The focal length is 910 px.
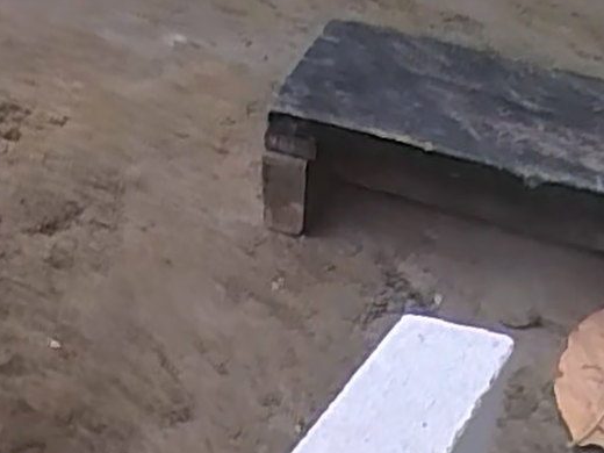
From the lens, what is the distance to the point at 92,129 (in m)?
1.046

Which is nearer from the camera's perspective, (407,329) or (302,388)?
(407,329)

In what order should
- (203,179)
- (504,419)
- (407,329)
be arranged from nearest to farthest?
(407,329) → (504,419) → (203,179)

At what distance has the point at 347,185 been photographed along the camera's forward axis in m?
0.893

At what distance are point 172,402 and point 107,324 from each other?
3.96 inches

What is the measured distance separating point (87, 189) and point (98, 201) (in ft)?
0.057

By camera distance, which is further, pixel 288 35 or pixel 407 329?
pixel 288 35

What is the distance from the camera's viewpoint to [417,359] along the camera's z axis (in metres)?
0.567

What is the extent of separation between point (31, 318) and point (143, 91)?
0.399 metres

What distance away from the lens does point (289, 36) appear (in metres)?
1.233

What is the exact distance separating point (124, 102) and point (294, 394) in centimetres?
46.5

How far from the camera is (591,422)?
0.765 metres

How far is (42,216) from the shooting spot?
918 mm

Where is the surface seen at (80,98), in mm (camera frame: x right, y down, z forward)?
(-254, -147, 1074)

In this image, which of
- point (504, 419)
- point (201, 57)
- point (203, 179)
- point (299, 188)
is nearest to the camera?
point (504, 419)

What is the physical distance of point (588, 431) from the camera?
75.7 cm

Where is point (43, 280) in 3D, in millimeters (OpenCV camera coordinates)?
(-236, 50, 855)

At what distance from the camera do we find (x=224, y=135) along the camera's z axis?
105.9cm

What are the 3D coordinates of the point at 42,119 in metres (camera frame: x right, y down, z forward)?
(-0.287, -0.119, 1.040)

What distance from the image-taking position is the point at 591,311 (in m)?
0.859

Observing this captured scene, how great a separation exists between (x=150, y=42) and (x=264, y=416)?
61.0 centimetres

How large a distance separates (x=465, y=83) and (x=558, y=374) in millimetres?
304

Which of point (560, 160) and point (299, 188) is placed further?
point (299, 188)
